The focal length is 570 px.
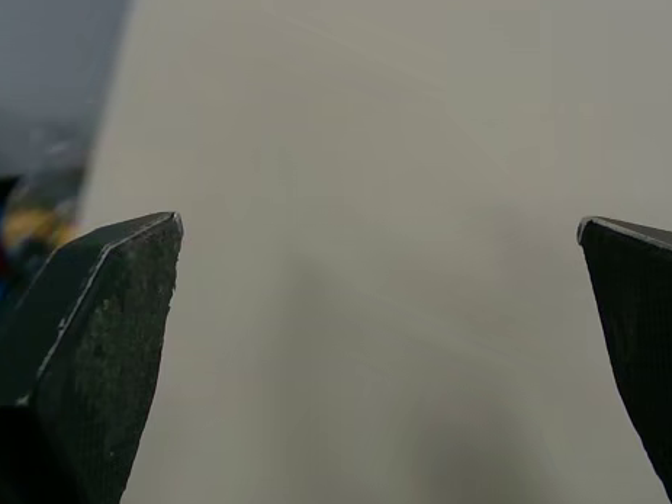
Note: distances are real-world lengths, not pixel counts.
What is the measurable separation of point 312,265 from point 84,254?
3.07 inches

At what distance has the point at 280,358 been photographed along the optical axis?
0.127 m

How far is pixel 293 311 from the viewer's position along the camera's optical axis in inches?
5.33

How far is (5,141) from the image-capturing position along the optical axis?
898 millimetres

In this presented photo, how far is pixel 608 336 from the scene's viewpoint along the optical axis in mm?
87

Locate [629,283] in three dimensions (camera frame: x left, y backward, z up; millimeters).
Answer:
(-43, -82, -5)

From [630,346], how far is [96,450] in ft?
0.239

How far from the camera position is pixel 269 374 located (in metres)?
0.124

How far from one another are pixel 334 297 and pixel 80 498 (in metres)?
0.081

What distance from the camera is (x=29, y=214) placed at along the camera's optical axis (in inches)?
33.35

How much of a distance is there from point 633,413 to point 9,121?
986mm

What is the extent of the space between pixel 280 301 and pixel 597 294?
0.073m

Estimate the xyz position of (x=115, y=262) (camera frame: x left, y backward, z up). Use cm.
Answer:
(2.7, -7.1, -0.1)

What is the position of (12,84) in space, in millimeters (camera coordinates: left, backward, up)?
(470, -834, 242)

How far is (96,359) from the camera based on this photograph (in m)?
0.066

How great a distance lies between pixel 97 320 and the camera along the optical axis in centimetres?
6.6

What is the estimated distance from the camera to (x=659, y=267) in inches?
2.90
